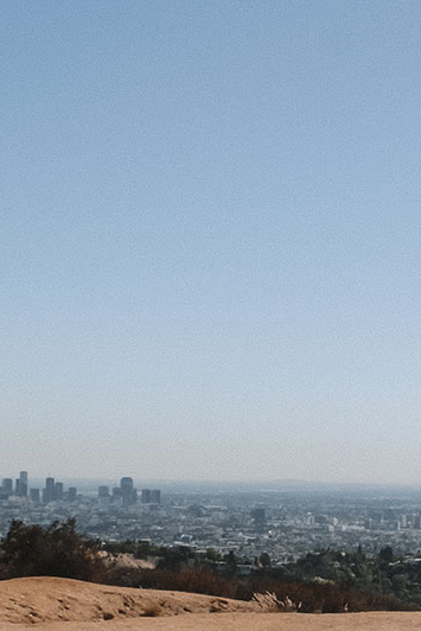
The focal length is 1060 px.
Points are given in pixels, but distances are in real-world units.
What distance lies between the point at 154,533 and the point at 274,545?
6257 mm

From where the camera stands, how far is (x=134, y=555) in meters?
33.5

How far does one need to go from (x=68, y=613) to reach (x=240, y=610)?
14.0ft

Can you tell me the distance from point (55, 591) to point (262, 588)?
253 inches

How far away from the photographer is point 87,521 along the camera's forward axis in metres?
54.7

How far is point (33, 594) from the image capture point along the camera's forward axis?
2234 centimetres

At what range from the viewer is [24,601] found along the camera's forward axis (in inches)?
859

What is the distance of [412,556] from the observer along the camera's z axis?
131ft

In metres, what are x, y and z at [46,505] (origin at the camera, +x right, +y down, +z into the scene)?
(-12.31, 14.41, 78.01)

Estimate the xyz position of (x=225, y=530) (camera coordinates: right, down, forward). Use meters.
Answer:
(0.87, 12.16, 58.39)

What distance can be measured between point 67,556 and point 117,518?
37603 millimetres

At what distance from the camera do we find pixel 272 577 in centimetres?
3021

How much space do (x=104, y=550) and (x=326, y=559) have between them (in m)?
9.22

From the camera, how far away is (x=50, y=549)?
28268 millimetres

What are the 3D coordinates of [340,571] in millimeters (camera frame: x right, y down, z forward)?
(4326, 8511, 34457)

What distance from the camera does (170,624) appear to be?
18.6 meters

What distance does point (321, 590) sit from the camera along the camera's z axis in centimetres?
2672
